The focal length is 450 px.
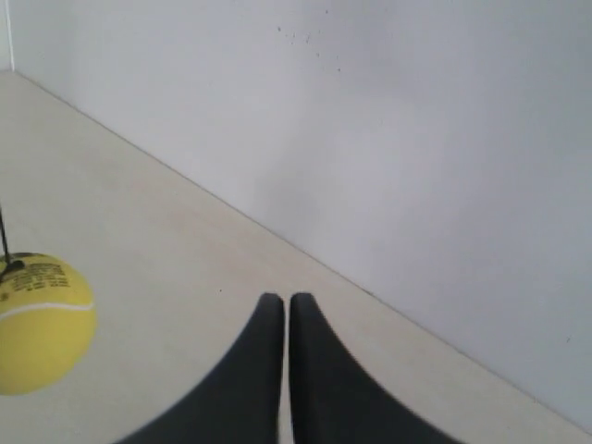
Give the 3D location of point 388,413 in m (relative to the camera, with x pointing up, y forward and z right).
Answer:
(-0.030, 0.067, 0.014)

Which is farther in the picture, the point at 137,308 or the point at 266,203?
the point at 266,203

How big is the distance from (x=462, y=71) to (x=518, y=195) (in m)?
0.135

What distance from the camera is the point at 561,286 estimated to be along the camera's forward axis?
0.467m

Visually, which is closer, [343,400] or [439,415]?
[343,400]

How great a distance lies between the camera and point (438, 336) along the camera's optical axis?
1.884ft

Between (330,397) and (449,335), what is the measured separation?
543mm

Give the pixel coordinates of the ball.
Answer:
[38,325]

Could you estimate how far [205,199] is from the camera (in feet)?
2.377

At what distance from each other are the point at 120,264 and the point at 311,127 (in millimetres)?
289

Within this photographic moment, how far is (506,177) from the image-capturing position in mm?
456

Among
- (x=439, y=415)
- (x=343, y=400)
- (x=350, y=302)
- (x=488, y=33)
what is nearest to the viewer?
(x=343, y=400)

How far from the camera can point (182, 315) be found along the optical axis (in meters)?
0.518

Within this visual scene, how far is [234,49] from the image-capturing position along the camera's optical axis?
58.7 centimetres

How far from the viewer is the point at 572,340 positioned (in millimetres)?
482

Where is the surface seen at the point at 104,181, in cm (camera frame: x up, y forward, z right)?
(3.6, 70.3, -29.2)

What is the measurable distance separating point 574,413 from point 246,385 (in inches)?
22.59

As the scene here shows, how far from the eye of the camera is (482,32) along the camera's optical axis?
0.420 meters
